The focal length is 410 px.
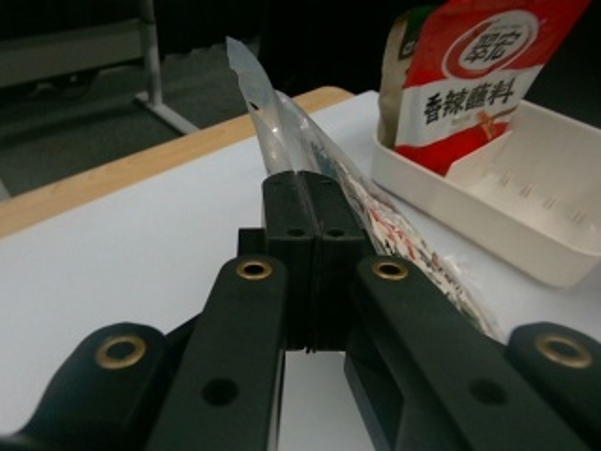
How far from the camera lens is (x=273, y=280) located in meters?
0.075

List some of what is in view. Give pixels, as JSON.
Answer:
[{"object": "film", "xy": [267, 121]}]

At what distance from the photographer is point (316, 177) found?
129mm

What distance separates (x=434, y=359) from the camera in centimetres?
5.7

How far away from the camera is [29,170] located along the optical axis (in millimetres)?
1415

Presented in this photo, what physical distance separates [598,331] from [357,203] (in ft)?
1.026

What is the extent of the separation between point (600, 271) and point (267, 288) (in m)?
0.428

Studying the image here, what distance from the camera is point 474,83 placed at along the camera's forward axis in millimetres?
391

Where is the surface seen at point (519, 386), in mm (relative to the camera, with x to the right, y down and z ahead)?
(27, 20, 52)

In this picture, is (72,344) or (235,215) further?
(235,215)

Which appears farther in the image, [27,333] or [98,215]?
[98,215]

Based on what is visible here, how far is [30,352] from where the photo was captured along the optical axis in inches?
9.96

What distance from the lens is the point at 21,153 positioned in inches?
58.38

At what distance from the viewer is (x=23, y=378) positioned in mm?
240

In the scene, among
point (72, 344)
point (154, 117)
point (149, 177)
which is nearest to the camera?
point (72, 344)

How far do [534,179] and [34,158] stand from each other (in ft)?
5.350

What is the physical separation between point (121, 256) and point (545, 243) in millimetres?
345

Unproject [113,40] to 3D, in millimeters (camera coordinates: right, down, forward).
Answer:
(-743, -735, 1559)
